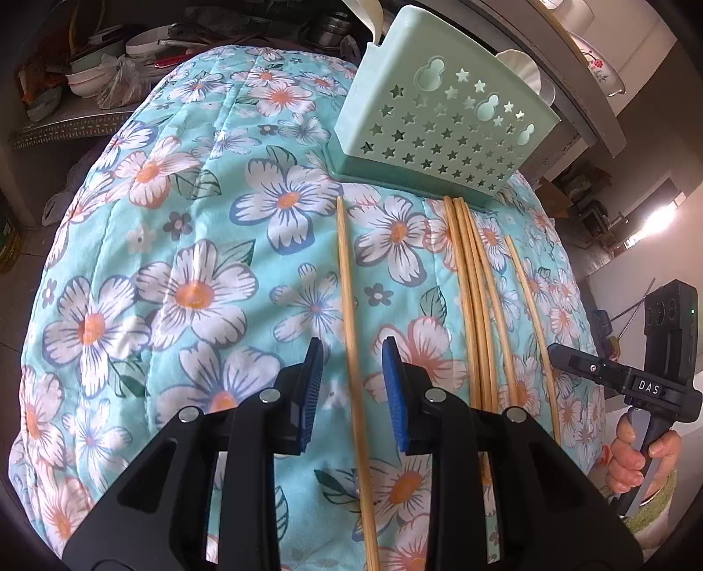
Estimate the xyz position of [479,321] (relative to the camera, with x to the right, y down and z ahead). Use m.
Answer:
(0.092, 0.031, 0.180)

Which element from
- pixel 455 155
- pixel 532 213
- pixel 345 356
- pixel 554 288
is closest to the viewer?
pixel 345 356

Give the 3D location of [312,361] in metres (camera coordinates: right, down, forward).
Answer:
(-0.016, 0.032, 0.102)

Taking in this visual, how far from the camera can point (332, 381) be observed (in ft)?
0.413

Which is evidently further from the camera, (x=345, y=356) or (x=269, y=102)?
(x=269, y=102)

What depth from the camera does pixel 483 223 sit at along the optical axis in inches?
9.79

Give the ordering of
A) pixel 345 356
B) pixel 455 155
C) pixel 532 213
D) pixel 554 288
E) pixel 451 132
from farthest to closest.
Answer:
pixel 532 213, pixel 554 288, pixel 455 155, pixel 451 132, pixel 345 356

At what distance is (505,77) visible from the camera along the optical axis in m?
0.131

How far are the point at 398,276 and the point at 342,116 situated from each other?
133mm

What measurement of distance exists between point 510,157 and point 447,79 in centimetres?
11.6

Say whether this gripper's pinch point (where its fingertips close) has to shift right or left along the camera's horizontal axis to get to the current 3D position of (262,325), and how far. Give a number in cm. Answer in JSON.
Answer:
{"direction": "left", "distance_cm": 4.3}

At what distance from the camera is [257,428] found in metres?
0.062

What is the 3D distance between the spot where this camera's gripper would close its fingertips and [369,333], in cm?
2.1

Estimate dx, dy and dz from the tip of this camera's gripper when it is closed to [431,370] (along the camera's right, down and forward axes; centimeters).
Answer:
(4.8, 2.0, 2.2)

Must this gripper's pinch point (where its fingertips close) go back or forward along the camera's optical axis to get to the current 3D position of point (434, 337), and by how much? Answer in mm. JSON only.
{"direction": "forward", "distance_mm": 34}

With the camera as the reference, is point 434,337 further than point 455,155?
No

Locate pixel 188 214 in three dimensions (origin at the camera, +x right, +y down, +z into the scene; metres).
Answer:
(-0.096, -0.038, 0.132)

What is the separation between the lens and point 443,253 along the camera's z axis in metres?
0.203

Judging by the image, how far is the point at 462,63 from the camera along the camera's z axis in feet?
0.406

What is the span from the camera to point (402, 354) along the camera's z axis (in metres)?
0.150

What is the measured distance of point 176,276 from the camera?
117 millimetres

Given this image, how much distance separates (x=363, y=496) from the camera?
0.325 ft

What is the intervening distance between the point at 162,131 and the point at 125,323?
0.490ft

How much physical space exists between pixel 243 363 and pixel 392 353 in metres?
0.067

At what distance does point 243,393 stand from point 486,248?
0.748ft

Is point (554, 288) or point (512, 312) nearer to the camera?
point (512, 312)

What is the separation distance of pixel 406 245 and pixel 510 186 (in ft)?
0.887
